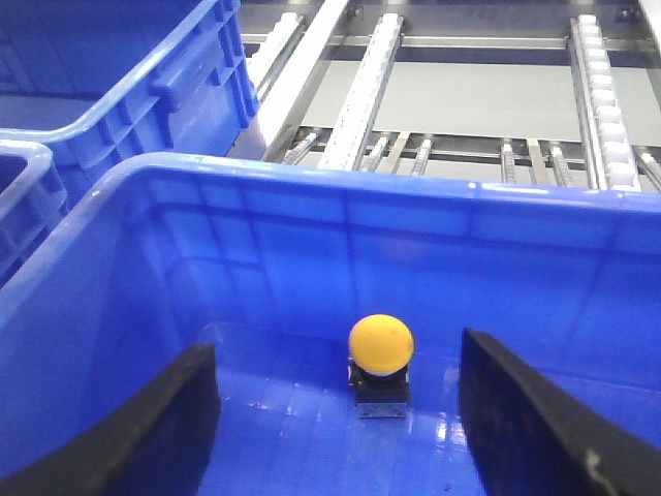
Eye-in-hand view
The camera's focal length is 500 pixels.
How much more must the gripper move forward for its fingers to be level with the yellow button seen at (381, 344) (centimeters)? Approx. 15.1 cm.
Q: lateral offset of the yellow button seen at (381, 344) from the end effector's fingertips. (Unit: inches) That's 1.1 in right.
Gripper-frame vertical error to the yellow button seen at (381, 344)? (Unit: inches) It's 3.5 in down.
